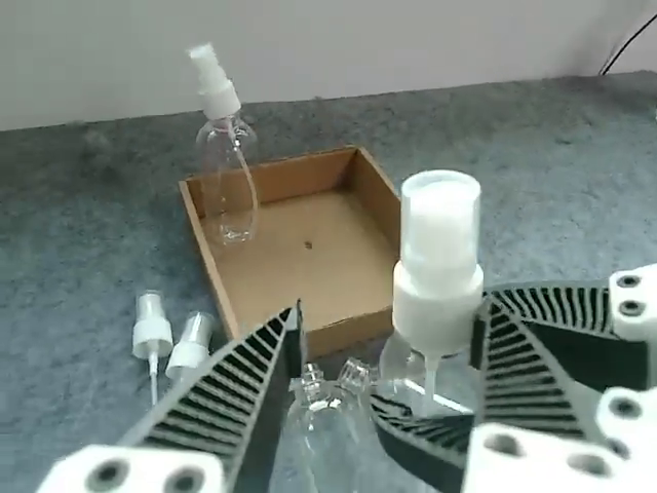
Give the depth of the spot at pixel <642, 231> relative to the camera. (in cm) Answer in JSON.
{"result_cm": 39.3}
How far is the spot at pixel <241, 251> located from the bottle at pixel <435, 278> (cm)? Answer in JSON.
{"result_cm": 24.8}
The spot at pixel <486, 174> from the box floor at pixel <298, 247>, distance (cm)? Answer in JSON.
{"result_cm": 19.5}
